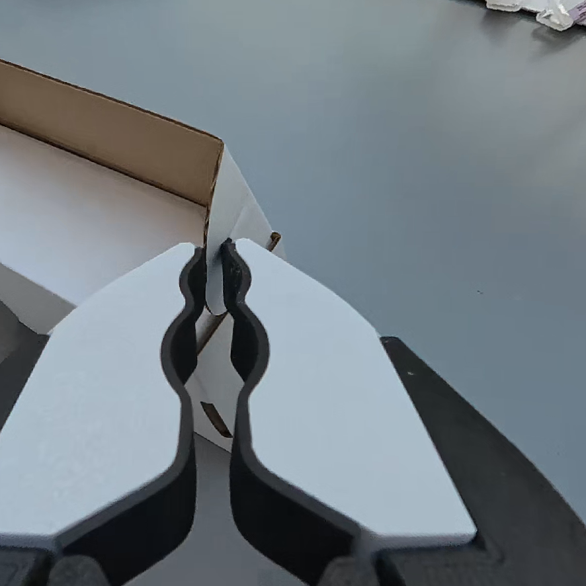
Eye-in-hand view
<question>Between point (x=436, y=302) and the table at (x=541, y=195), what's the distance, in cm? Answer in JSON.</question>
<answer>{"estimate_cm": 8.8}</answer>
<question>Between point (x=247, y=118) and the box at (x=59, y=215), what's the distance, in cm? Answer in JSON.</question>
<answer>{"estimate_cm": 21.0}</answer>
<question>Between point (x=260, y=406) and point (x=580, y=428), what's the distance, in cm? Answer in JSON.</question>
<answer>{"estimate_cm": 20.1}</answer>
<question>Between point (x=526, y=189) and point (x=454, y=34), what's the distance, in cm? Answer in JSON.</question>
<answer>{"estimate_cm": 14.6}</answer>
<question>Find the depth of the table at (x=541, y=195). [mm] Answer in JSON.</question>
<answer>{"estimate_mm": 305}</answer>
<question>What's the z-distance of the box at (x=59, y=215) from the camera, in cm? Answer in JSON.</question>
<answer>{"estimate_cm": 17.7}</answer>
